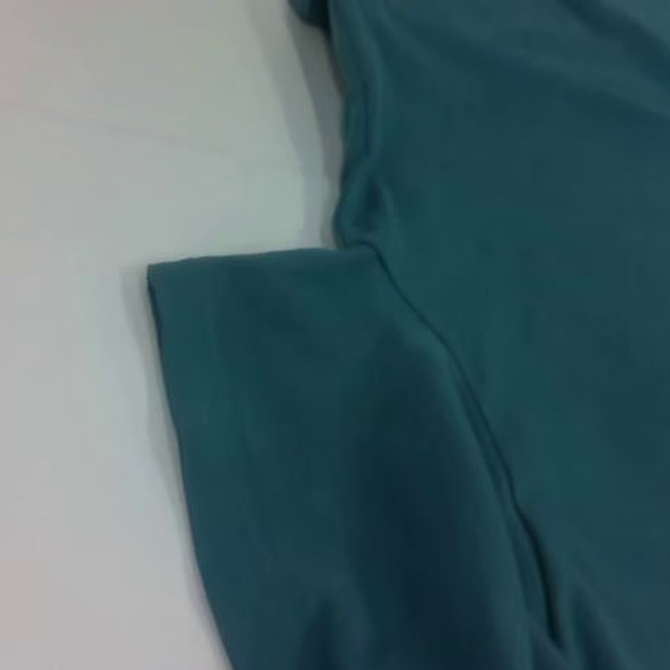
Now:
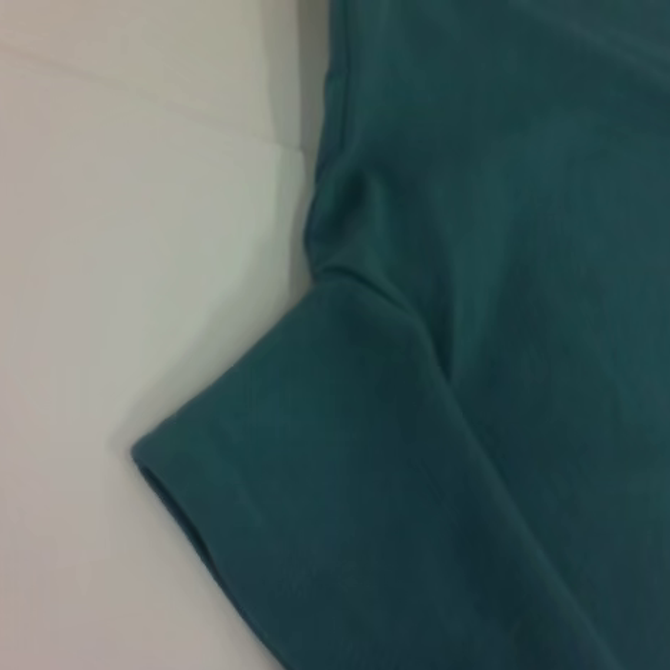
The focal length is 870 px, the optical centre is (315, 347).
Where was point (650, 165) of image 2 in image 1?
[606, 160]
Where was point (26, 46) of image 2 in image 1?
[98, 113]
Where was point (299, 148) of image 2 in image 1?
[327, 172]
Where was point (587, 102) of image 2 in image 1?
[544, 114]
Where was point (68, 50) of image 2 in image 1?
[130, 113]
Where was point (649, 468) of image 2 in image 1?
[664, 395]
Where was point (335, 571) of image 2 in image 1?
[440, 492]
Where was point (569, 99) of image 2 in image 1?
[529, 114]
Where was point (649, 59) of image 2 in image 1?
[584, 76]
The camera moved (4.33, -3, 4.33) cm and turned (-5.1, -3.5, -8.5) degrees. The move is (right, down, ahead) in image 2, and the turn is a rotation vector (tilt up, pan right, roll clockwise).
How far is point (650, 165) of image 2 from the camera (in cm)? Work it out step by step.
Same point in image 1: (606, 160)
Lens distortion: small
With the camera's turn undone = (606, 160) rotated by (5.1, 3.5, 8.5) degrees = (705, 124)
Parallax in x = 705 - 650 = 55 px
Pixels from centre = 705 - 315 = 390 px
Depth = (focal length * move right - pixels from centre * move ahead) / parallax = (870 * 4.33 - 390 * 4.33) / 55 = (3767.1 - 1688.7) / 55 = 2078.4 / 55 = 37.8 cm
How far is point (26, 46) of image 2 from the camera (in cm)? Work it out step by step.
Same point in image 1: (98, 113)
Lens distortion: small
With the camera's turn undone = (98, 113) rotated by (5.1, 3.5, 8.5) degrees = (191, 5)
Parallax in x = 191 - 26 = 165 px
Pixels from centre = 191 - 315 = -124 px
Depth = (focal length * move right - pixels from centre * move ahead) / parallax = (870 * 4.33 - (-124) * 4.33) / 165 = (3767.1 - (-536.92)) / 165 = 4304.02 / 165 = 26.1 cm
